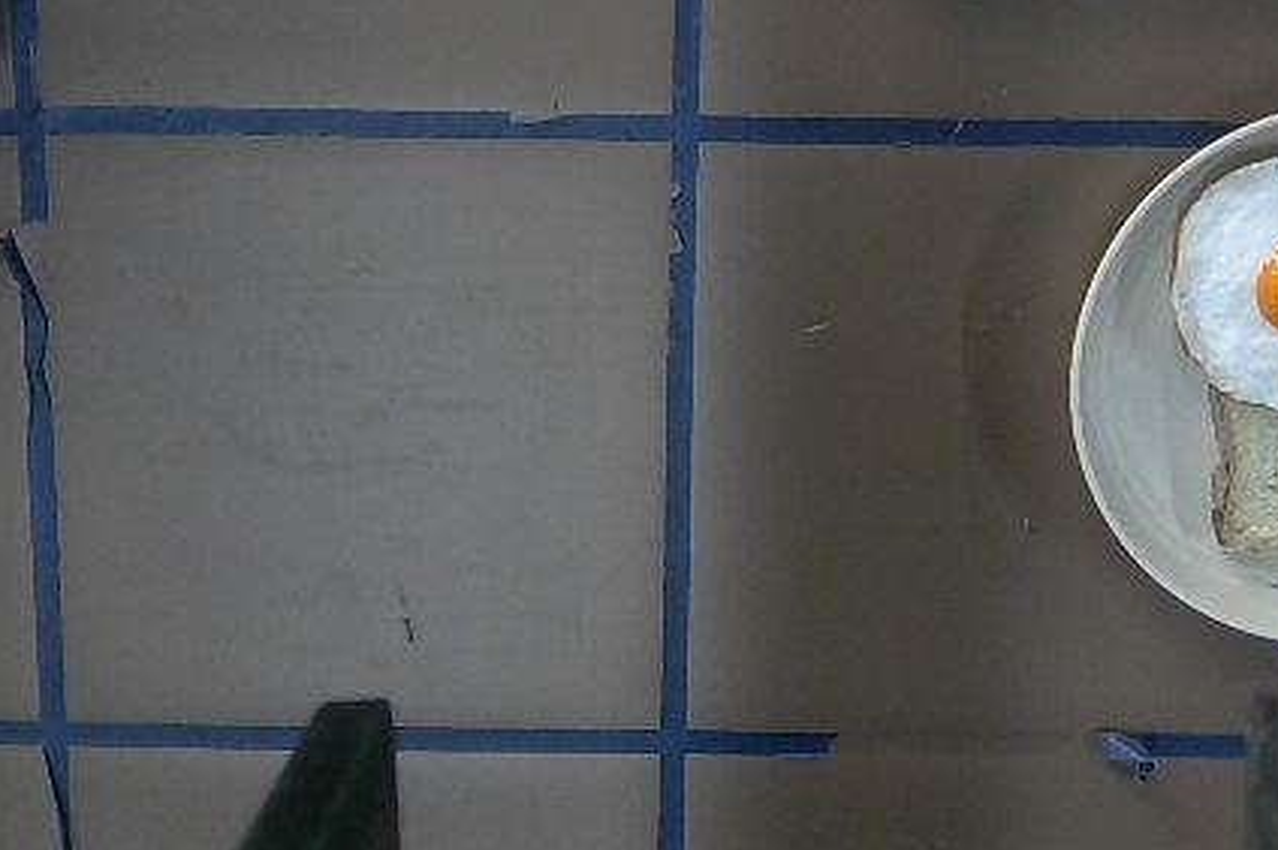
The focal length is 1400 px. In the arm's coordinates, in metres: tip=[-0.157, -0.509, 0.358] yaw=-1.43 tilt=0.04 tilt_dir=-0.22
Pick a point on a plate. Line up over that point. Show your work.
Plate: at (1146, 444)
Where the gripper would land: (729, 312)
Error right in the picture ≈ 0.155 m
Error up in the picture ≈ -0.051 m
Picture right, in the arm's axes = (cos(yaw), sin(yaw)) = (cos(-1.43), sin(-1.43)) = (0.140, -0.990)
Picture up, in the arm's axes = (-sin(yaw), cos(yaw)) = (0.990, 0.140)
Move = error right × picture right + error up × picture up = 0.155 × (0.140, -0.990) + (-0.051) × (0.990, 0.140) = (-0.029, -0.161) m
Goal = tip + move = (-0.157, -0.509) + (-0.029, -0.161) = (-0.186, -0.670) m
Length of the move = √((-0.029)² + (-0.161)²) = 0.164 m
Already lined up (within 0.02 m)? 0.164 ≥ 0.02, so no
